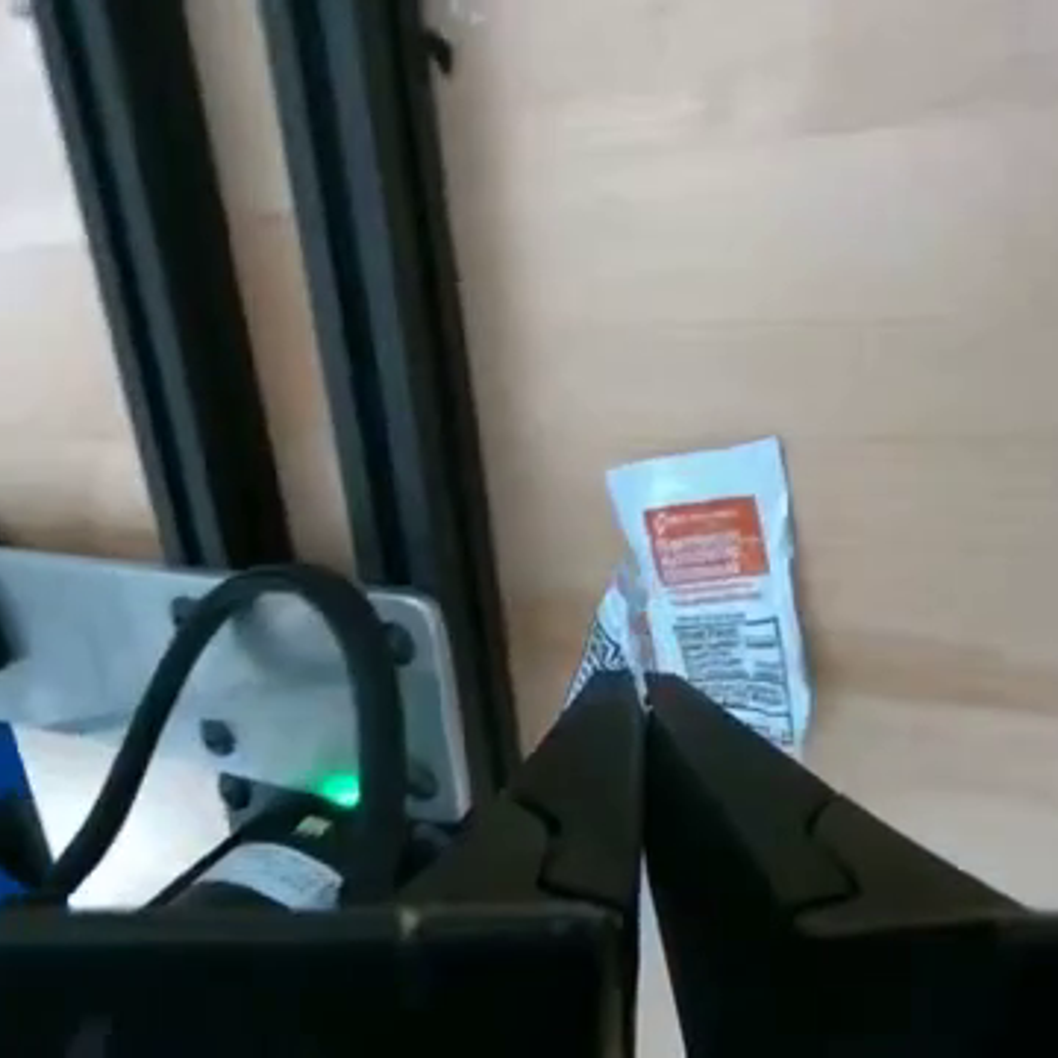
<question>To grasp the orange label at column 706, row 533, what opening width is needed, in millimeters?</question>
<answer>Around 14 millimeters across.</answer>
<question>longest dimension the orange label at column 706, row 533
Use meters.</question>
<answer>Around 0.020 meters, longest side.</answer>
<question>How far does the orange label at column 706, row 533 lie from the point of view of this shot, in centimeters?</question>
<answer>I'd estimate 16.7 centimeters.</answer>
